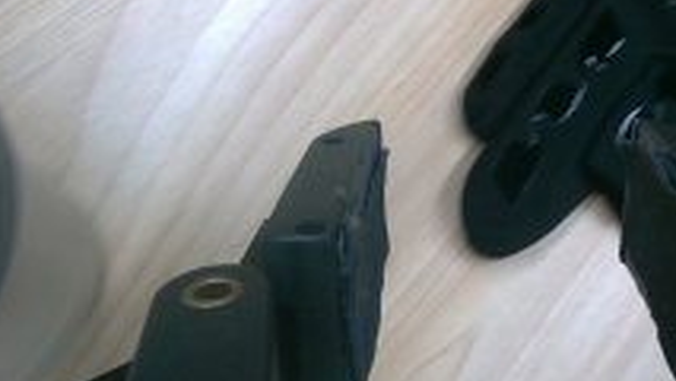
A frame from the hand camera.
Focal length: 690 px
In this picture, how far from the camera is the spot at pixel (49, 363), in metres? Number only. 0.175
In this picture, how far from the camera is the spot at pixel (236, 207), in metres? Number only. 0.195
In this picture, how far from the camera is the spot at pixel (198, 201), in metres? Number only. 0.195
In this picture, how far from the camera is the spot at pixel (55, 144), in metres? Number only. 0.198
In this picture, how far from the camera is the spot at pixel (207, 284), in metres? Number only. 0.080
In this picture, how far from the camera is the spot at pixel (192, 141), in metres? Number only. 0.199
